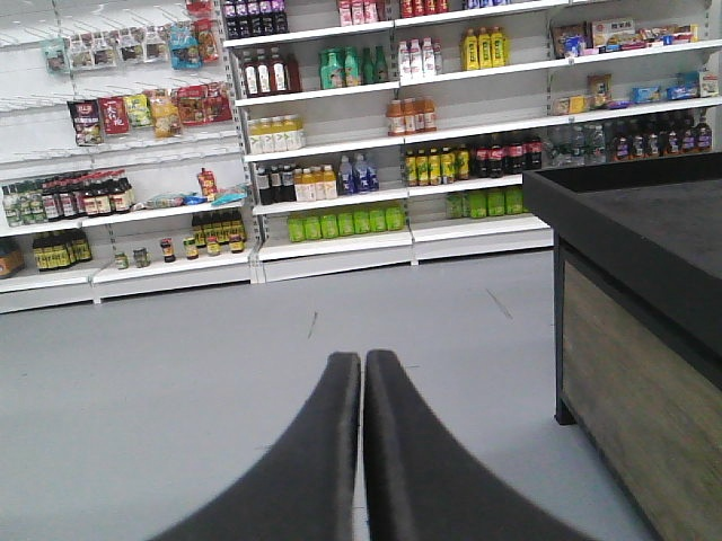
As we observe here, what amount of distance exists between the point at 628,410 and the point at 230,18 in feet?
8.47

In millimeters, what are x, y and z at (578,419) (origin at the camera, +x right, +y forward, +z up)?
(572, 1470, -434)

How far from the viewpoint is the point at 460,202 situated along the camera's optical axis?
10.898ft

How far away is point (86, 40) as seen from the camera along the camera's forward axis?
121.05 inches

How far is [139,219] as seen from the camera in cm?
308.6

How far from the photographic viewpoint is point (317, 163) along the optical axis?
3.25 meters

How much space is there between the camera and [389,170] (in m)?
3.35

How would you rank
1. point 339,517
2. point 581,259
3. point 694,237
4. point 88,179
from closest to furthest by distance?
point 339,517
point 694,237
point 581,259
point 88,179

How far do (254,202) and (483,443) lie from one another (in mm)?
2168

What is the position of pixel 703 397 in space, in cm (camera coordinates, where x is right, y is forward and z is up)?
(53.2, 87.1, -22.2)

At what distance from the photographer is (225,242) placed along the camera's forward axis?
3.33m

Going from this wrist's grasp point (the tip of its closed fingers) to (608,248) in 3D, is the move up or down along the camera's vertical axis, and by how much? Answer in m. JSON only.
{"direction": "up", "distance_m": 0.040}

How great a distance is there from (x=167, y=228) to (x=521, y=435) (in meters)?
2.53

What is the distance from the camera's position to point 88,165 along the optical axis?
10.822ft

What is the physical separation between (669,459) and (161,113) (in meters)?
2.99

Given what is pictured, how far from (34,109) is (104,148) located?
16.84 inches

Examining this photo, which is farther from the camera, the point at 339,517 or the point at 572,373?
the point at 572,373

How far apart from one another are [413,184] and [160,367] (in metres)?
1.67

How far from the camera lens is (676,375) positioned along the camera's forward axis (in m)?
0.95

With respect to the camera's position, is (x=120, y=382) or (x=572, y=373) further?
(x=120, y=382)

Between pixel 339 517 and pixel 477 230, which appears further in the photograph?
pixel 477 230

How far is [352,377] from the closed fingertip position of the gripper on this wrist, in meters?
0.02

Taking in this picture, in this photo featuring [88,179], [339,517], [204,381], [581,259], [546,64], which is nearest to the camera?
[339,517]

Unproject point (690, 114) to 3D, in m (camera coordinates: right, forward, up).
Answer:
(1.826, 3.095, 0.773)

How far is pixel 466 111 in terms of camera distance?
127.47 inches

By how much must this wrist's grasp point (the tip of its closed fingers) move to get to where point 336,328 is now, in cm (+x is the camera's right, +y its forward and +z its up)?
(-9.8, 230.3, -29.4)

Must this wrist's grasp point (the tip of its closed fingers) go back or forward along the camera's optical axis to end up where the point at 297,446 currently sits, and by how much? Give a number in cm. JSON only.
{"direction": "back", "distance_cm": 4.0}
